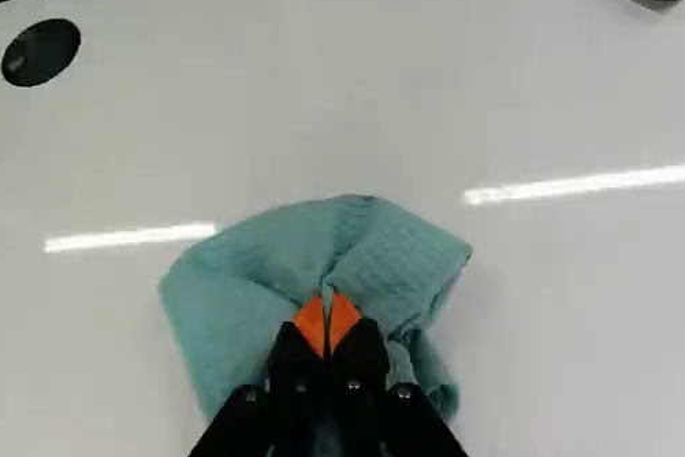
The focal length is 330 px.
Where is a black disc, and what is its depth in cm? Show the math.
Position in the image: (43, 49)
Endpoints: (4, 77), (77, 28)
Apparent size = √((77 - 4)² + (77 - 28)²) = 88 px
Physical size ≈ 8.5 cm
Distance = focal length × physical size / apparent size = 330 × 8.5 / 88 = 31.9 cm
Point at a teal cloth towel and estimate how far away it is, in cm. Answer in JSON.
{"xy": [227, 296], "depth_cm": 19.4}
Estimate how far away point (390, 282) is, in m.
0.19
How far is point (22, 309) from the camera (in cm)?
23.9
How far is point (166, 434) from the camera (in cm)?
20.6
